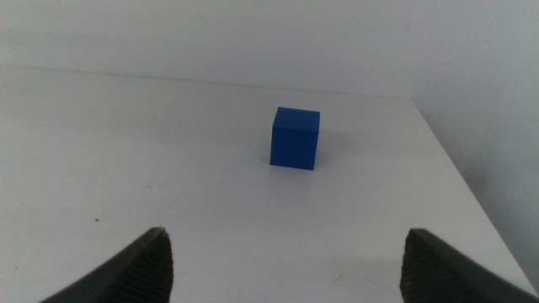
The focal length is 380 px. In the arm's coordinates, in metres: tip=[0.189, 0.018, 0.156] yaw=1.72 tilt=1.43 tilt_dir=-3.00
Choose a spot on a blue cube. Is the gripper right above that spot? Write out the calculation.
Blue cube: pixel (296, 138)
Where the gripper would land: below the picture
Error right in the picture: about 0.029 m
Error up in the picture: about 0.287 m
Picture right, in the arm's axes = (cos(yaw), sin(yaw)) = (cos(1.72), sin(1.72)) = (-0.149, 0.989)
Picture up, in the arm's axes = (-sin(yaw), cos(yaw)) = (-0.989, -0.149)
Move = error right * picture right + error up * picture up = 0.029 * (-0.149, 0.989) + 0.287 * (-0.989, -0.149) = (-0.288, -0.014) m
Goal = tip + move = (0.189, 0.018) + (-0.288, -0.014) = (-0.099, 0.004) m
Length of the move = sqrt((-0.288)^2 + (-0.014)^2) = 0.288 m
Lined up (within 0.02 m)? 0.288 >= 0.02, so no
